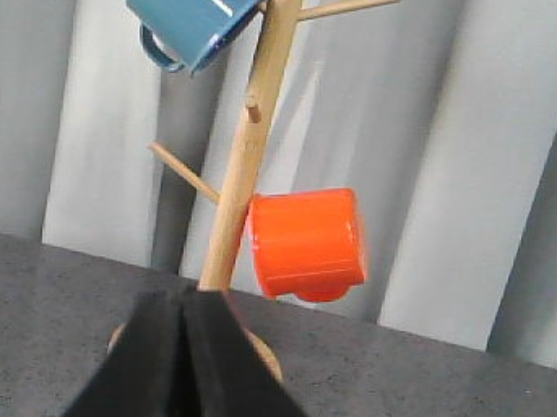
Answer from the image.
1. What is the depth value of point (236, 356)?
9.2 centimeters
2. What is the depth value of point (195, 284)?
71.5 centimeters
3. What is the depth value of point (442, 312)?
72.3 centimeters
4. What is the depth value of point (379, 189)?
70.8 centimeters
5. What is the depth value of point (36, 64)?
67.8 centimeters
6. What is the depth value of point (47, 383)?
54.2 centimeters
7. For this image, determine the depth of point (468, 184).
67.1 centimeters
